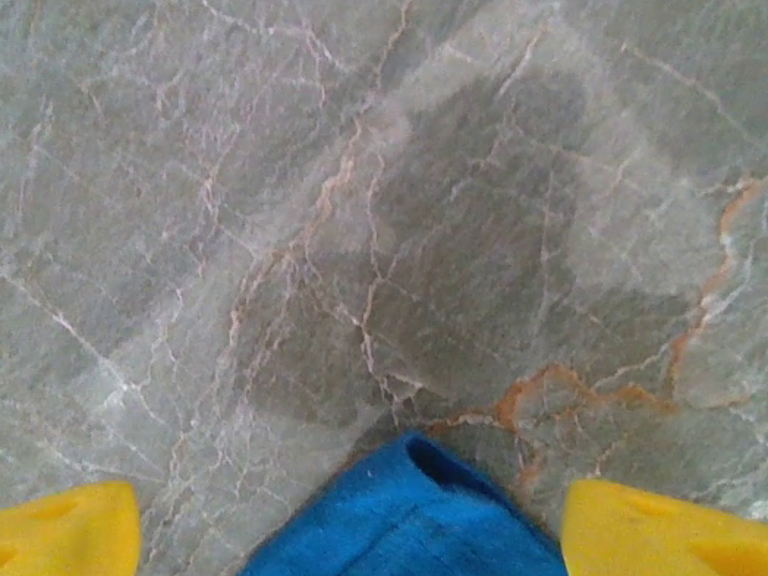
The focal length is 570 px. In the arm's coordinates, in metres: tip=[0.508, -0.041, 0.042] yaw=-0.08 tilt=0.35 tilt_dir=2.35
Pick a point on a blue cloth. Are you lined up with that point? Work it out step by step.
Blue cloth: pixel (415, 553)
Where the gripper would land: (372, 457)
Gap right in the image: about 0.009 m
Gap up in the image: about -0.019 m
Image right, in the arm's axes = (cos(yaw), sin(yaw)) = (cos(-0.08), sin(-0.08)) = (0.997, -0.080)
Image up, in the arm's axes = (-sin(yaw), cos(yaw)) = (0.080, 0.997)
Move = gap right * image right + gap up * image up = 0.009 * (0.997, -0.080) + (-0.019) * (0.080, 0.997) = (0.007, -0.020) m
New position = tip + move = (0.508, -0.041) + (0.007, -0.020) = (0.515, -0.061) m
Distance to move = sqrt(0.007^2 + (-0.020)^2) = 0.021 m
Lined up (within 0.02 m)? 0.021 >= 0.02, so no
